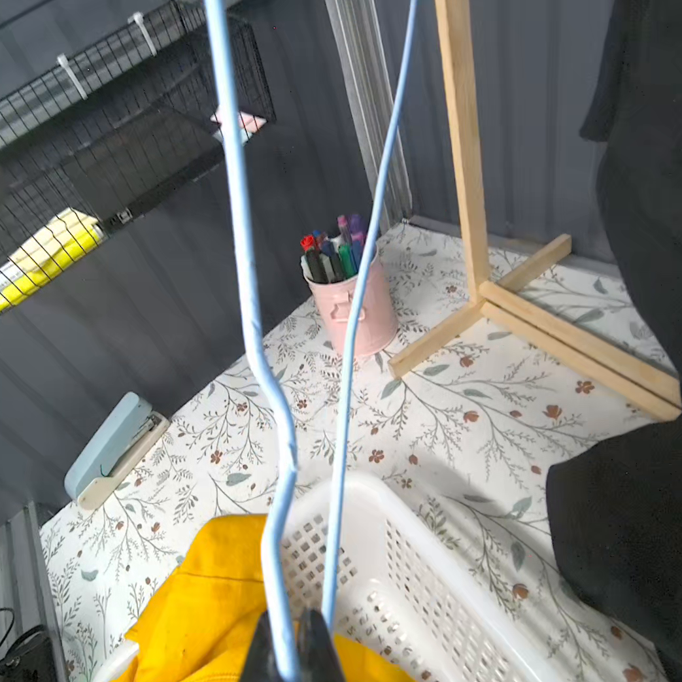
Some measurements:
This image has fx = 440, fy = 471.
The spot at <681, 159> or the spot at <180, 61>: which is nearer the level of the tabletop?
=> It's the spot at <681, 159>.
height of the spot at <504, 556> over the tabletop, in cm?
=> It's 0.0 cm up.
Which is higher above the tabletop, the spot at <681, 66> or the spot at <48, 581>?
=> It's the spot at <681, 66>.
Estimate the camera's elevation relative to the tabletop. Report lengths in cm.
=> It's 39.4 cm up.
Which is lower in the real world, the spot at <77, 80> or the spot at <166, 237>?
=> It's the spot at <166, 237>.
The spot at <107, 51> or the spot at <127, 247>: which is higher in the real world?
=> The spot at <107, 51> is higher.
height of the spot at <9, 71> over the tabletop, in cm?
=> It's 39.0 cm up.
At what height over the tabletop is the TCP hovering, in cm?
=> The tips are 29.6 cm up.
